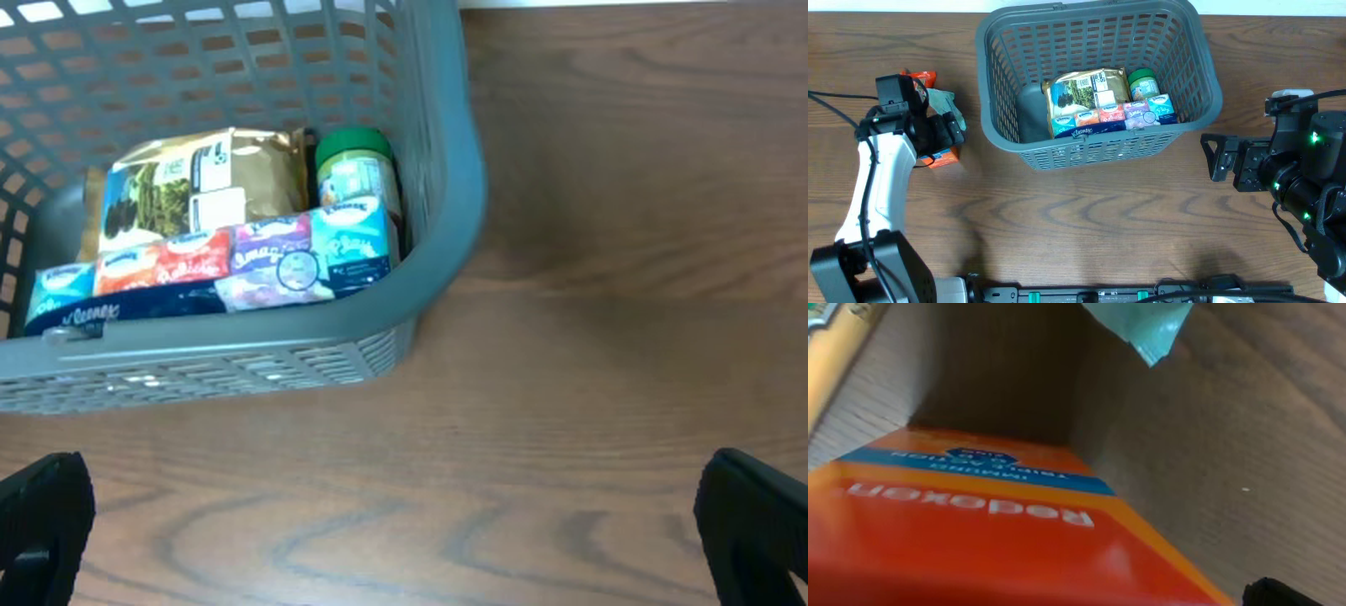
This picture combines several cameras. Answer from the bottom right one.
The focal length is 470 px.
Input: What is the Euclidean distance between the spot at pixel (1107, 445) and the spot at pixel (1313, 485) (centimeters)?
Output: Somewhere around 9.3 cm.
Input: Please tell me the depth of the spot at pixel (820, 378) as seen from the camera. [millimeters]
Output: It's 160 mm away.
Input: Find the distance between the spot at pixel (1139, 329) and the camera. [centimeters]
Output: It's 15.6 cm away.
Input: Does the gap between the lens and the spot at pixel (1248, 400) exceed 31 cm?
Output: No
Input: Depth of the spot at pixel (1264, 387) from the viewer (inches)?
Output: The depth is 8.2 in.
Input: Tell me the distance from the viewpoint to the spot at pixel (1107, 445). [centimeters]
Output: About 20.1 cm from the camera.
